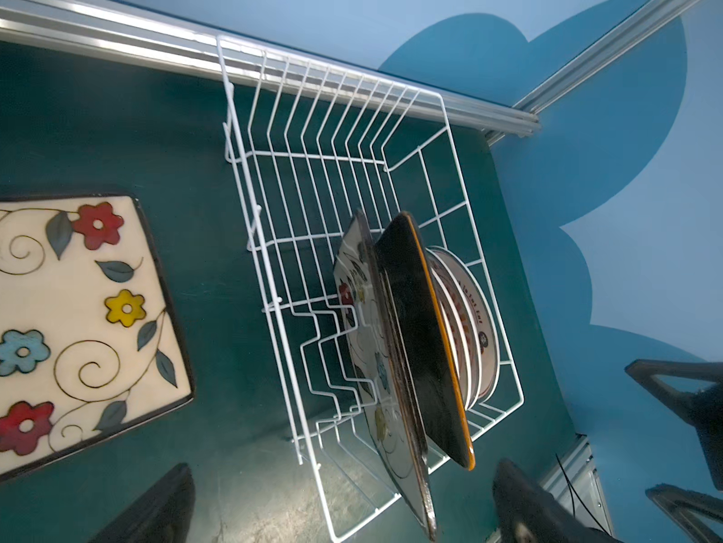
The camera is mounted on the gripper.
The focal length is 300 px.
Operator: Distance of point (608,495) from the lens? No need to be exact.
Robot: 70 centimeters
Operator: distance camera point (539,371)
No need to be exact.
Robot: 69 centimeters
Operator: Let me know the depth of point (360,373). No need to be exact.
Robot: 35 centimeters
